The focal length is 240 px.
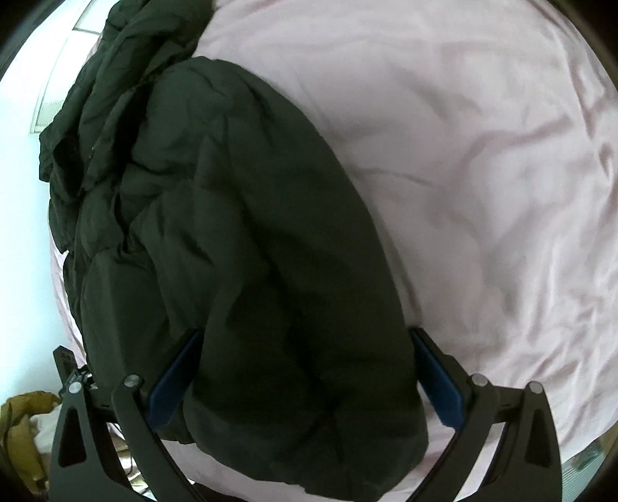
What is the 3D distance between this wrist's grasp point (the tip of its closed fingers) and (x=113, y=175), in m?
0.188

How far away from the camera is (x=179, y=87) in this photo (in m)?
0.104

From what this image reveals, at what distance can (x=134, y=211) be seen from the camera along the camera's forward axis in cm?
13.4

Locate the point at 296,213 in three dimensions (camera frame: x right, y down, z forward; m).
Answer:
(-0.004, -0.018, 0.091)

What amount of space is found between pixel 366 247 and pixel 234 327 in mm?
60

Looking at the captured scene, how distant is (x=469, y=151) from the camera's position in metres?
0.079

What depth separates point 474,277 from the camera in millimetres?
88

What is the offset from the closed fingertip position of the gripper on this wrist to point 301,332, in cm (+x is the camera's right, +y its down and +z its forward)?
(-0.3, -0.8, -3.7)

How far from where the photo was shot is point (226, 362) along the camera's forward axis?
85 millimetres

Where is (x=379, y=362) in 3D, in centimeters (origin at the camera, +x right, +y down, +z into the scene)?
(2.8, 3.9, 8.2)

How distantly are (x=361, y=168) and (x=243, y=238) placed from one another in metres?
0.061

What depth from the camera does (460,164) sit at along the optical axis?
3.23 inches

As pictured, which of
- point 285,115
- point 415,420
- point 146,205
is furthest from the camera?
point 146,205

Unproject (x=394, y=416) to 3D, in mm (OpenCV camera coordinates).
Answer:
(34, 60, 72)

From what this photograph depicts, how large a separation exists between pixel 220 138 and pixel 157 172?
6.2 centimetres

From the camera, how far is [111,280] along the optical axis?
0.392ft

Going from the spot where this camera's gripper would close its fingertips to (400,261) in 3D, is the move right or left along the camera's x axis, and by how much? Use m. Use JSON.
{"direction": "right", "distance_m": 0.041}

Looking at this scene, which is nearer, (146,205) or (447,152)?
(447,152)

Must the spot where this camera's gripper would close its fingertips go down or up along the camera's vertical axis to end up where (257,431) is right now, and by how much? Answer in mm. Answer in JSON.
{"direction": "down", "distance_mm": 30}

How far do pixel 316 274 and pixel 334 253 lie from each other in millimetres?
10

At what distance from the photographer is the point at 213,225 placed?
0.096m

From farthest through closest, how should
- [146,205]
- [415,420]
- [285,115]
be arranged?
[146,205] > [285,115] > [415,420]

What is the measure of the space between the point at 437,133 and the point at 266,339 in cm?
11.5

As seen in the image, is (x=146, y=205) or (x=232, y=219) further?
(x=146, y=205)

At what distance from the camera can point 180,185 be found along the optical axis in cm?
11.6

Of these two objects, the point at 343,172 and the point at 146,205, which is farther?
the point at 146,205

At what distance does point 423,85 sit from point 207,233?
12.3 centimetres
